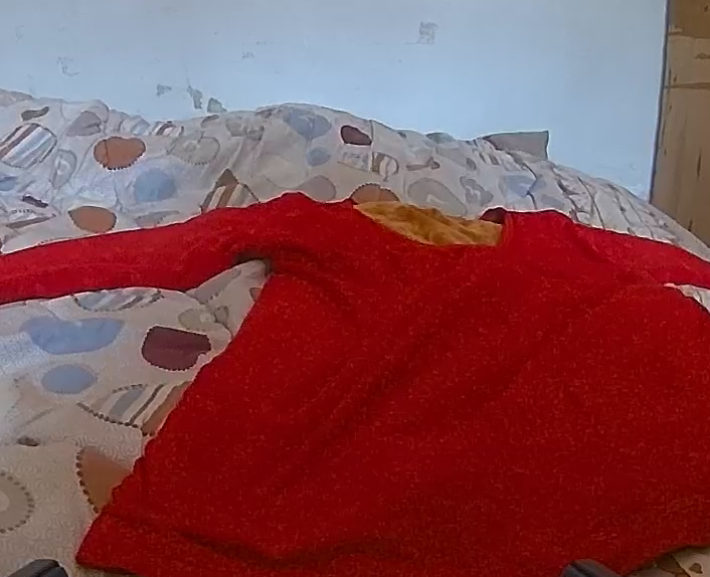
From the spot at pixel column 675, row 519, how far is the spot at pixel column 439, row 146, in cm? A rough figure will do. 78 cm
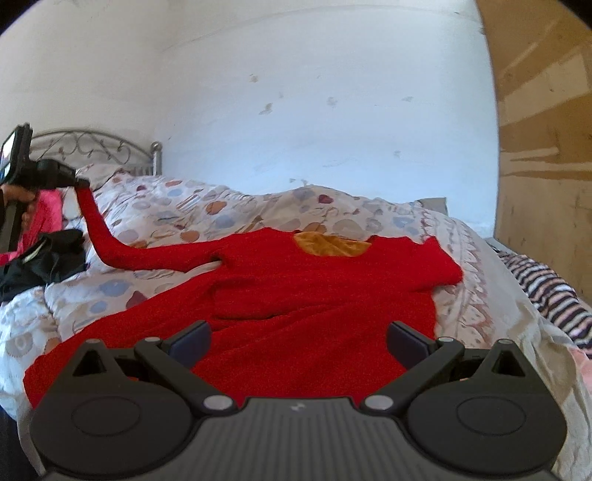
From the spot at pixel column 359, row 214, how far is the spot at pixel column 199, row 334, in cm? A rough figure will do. 61 cm
